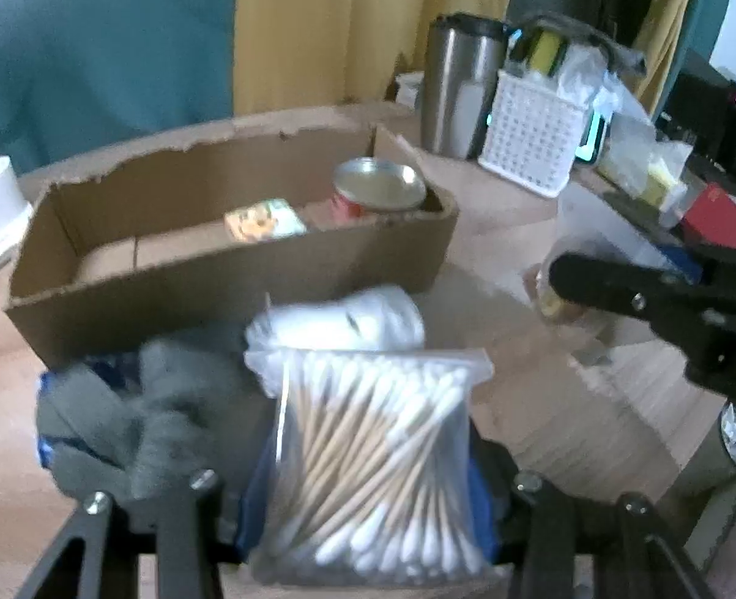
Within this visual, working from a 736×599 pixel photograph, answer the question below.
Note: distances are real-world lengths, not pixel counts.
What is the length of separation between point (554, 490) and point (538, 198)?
0.360m

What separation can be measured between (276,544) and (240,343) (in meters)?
0.119

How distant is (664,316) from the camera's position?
0.292 ft

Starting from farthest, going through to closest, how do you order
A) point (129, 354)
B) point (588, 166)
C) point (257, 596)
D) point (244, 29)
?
point (588, 166) > point (244, 29) > point (129, 354) > point (257, 596)

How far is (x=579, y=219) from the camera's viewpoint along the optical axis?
12.3 cm

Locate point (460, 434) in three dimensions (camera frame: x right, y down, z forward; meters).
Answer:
(0.026, 0.037, 0.098)

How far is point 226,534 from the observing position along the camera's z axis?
0.061m

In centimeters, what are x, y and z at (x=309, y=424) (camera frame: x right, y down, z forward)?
(-1.6, 3.5, 9.9)

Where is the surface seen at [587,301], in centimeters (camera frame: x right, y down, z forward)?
(8.0, 0.0, 12.0)

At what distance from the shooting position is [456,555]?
75mm

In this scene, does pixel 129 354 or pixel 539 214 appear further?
pixel 539 214

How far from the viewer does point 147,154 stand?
210mm

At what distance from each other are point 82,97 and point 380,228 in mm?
444

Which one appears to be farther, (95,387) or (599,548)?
(95,387)

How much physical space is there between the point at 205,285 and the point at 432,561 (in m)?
0.148

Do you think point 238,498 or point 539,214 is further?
point 539,214

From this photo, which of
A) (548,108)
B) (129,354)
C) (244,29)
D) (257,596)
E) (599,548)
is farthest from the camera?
(244,29)

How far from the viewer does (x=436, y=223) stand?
202 millimetres

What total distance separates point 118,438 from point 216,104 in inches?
17.97

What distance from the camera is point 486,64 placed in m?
0.314

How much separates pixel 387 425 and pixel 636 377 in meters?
0.218

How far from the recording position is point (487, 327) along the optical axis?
231 mm

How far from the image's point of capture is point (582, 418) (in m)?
0.189
